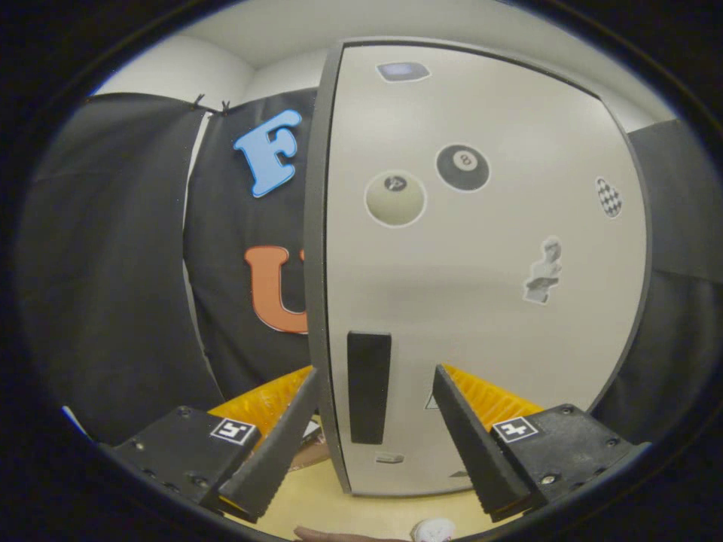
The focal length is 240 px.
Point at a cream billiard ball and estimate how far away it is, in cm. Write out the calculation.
Pixel: (395, 198)
Edge pixels: (364, 199), (426, 199)
Size in the image = 426 - 364 = 62 px
Real size ~ 5.0 cm
Depth = focal length * real size / size in the image = 240 * 5.0 / 62 = 19.4 cm
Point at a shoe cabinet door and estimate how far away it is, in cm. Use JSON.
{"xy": [476, 300], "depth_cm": 19.5}
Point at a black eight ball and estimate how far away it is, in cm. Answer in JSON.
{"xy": [462, 167], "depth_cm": 17.5}
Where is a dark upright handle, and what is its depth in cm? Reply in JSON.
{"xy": [368, 387], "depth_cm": 22.1}
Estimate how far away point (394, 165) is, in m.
0.182
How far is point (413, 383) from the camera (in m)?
0.218
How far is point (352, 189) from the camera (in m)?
0.190
